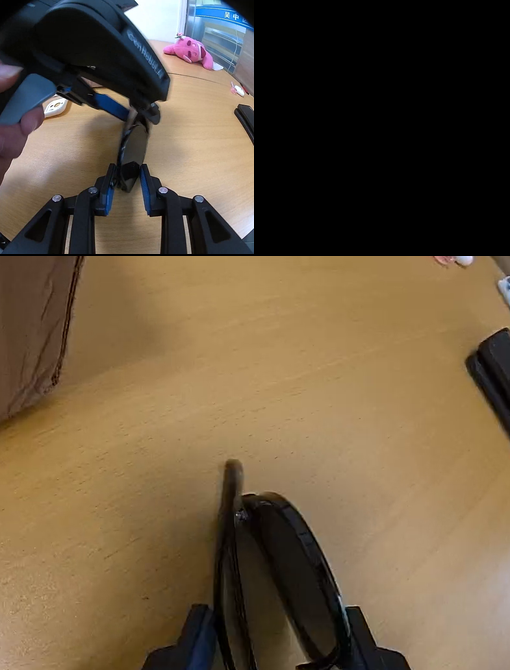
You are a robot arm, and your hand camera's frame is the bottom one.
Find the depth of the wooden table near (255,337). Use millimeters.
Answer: 181
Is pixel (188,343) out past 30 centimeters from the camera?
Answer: Nope.
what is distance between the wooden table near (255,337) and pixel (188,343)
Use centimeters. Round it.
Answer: 3
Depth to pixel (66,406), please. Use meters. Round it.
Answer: 0.13
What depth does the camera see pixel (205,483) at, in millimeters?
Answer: 144
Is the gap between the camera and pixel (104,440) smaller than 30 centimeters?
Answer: Yep.
